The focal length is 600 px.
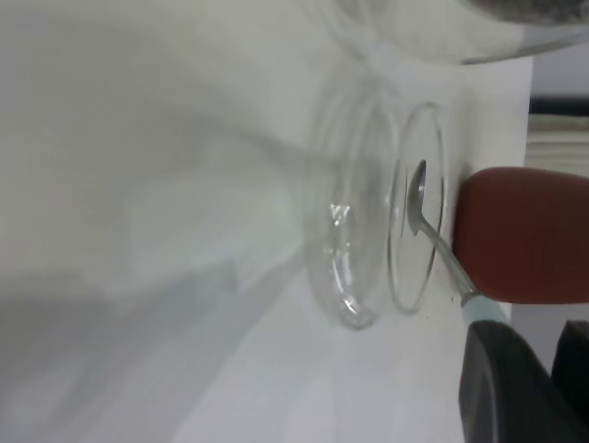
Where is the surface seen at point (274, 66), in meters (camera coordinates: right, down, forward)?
(-0.005, -0.040, 0.154)

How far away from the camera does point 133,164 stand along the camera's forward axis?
0.357 feet

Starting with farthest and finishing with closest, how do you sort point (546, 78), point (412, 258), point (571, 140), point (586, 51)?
point (571, 140)
point (546, 78)
point (586, 51)
point (412, 258)

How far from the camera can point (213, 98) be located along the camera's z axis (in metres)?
0.130

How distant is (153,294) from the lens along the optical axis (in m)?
0.117

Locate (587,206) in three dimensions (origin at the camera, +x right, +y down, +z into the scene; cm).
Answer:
(17.8, -0.9, 36.7)

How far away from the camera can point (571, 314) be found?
154.5 cm

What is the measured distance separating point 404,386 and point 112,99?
24.9 centimetres

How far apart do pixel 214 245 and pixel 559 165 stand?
4.363 feet

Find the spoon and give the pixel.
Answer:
[425,225]

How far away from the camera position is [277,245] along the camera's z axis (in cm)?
16.4

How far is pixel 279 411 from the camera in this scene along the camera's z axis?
0.174 meters

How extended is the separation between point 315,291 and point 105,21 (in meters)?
0.112

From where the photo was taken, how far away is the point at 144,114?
0.110 m

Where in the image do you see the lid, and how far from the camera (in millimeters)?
(364,222), 228 millimeters

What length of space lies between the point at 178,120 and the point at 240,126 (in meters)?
0.024

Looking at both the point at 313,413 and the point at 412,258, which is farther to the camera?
the point at 412,258

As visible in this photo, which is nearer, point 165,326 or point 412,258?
point 165,326

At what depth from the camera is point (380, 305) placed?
0.256m
